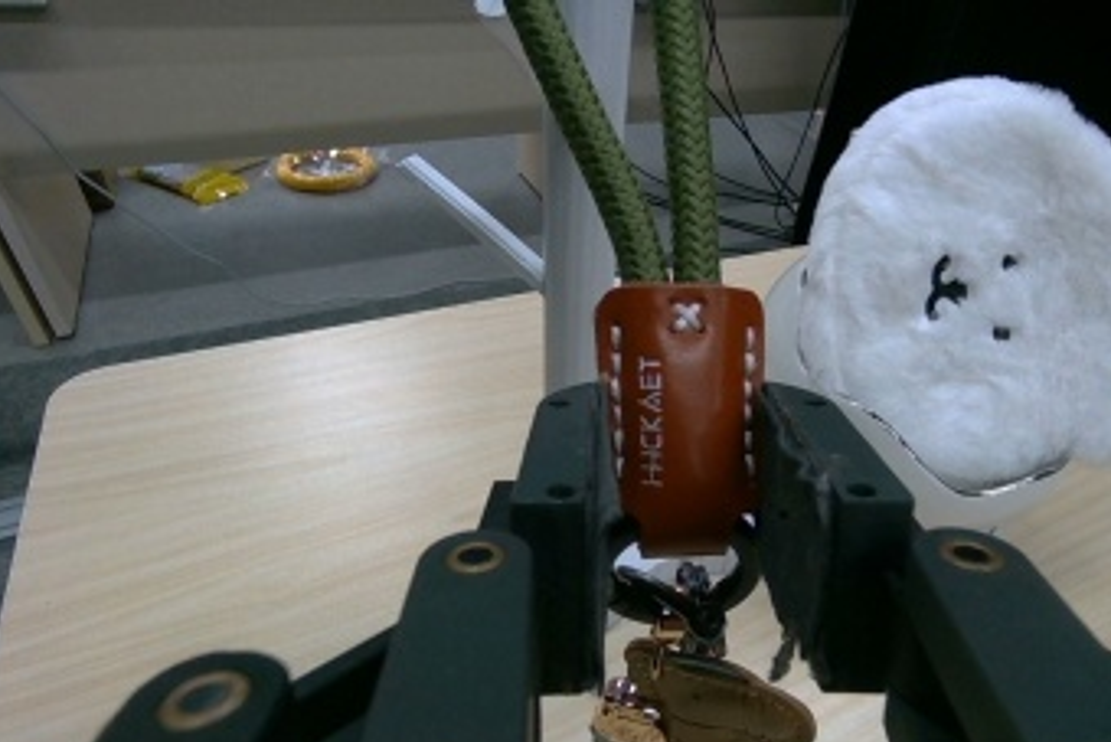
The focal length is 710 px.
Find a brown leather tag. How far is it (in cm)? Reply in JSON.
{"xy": [678, 331], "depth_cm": 8.9}
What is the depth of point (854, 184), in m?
0.251
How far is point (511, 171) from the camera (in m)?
2.237
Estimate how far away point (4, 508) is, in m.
1.028
